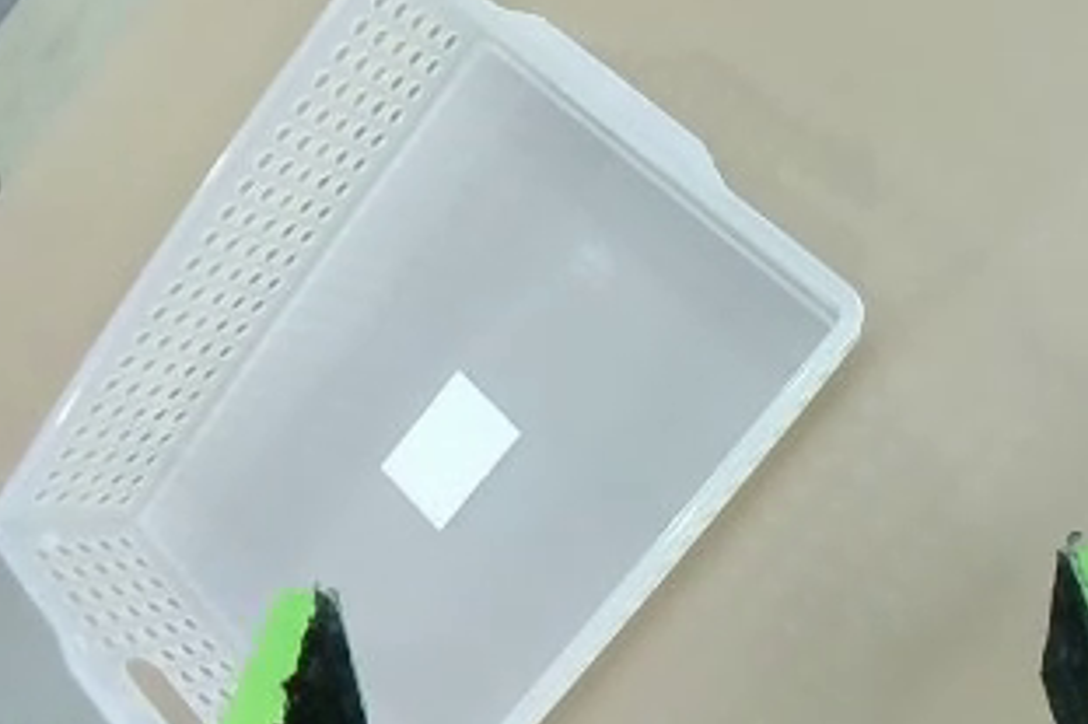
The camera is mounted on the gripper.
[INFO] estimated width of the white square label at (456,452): 3.6 cm
